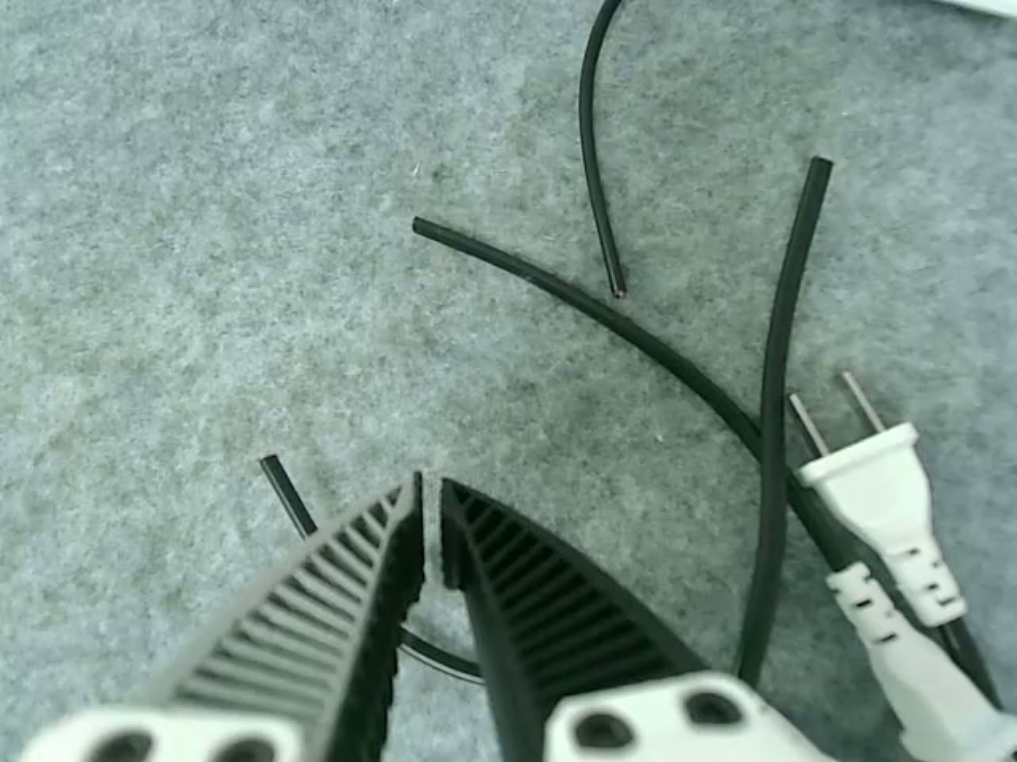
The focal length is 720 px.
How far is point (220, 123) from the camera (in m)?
0.19
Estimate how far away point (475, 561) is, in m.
0.10
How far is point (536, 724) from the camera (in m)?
0.07
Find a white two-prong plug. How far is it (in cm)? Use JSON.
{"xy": [873, 484], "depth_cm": 13.7}
